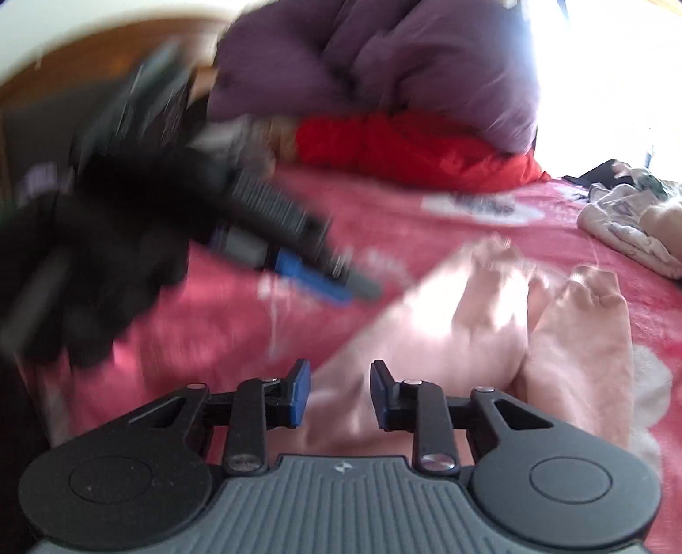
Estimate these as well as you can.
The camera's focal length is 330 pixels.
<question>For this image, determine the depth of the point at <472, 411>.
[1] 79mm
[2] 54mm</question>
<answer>[1]</answer>
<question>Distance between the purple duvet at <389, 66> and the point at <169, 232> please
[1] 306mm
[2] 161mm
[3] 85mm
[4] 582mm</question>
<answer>[4]</answer>
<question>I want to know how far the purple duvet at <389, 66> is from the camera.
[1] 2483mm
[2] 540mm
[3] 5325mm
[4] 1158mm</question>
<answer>[2]</answer>
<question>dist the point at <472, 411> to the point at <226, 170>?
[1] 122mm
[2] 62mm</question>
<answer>[1]</answer>
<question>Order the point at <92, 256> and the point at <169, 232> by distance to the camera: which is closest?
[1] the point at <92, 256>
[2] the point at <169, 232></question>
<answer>[1]</answer>
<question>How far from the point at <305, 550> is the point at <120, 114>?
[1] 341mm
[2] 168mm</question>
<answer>[2]</answer>
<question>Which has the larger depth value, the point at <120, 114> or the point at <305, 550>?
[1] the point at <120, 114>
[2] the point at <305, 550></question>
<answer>[1]</answer>
